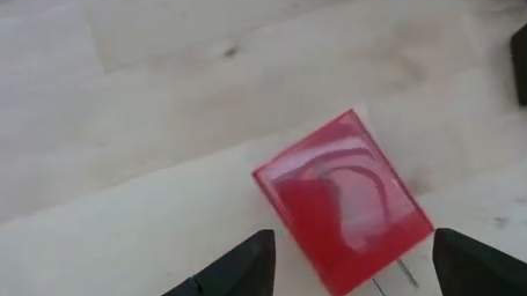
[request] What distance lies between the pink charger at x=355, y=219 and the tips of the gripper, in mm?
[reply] 24 mm
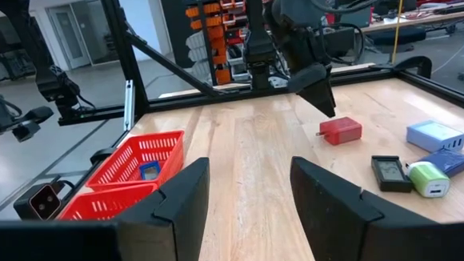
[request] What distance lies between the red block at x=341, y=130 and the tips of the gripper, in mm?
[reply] 387 mm
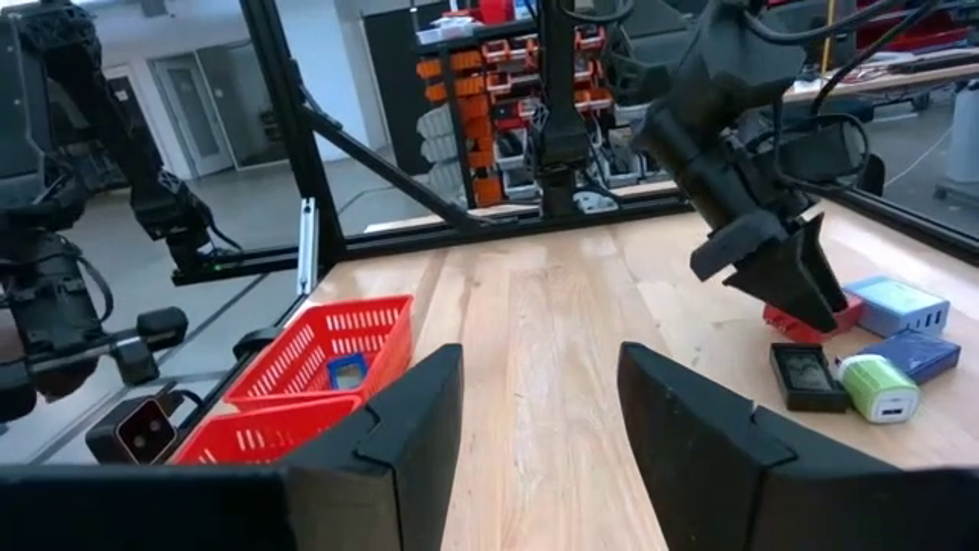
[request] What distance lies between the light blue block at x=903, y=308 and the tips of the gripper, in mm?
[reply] 396 mm
